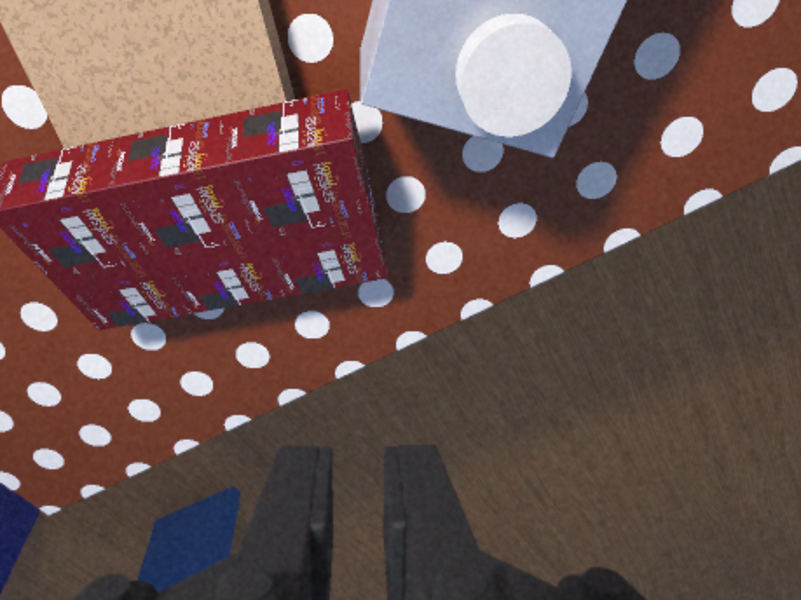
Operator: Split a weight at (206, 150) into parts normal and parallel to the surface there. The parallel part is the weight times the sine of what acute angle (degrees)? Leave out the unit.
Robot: 71
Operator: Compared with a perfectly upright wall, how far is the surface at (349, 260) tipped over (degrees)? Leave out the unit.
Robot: 71
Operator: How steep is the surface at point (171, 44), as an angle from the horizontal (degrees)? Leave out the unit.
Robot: 0
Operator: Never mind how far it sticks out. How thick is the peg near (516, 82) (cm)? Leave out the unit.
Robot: 3.7
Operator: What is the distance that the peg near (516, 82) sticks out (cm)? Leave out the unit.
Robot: 1.5
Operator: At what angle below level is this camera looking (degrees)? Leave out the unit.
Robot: 56
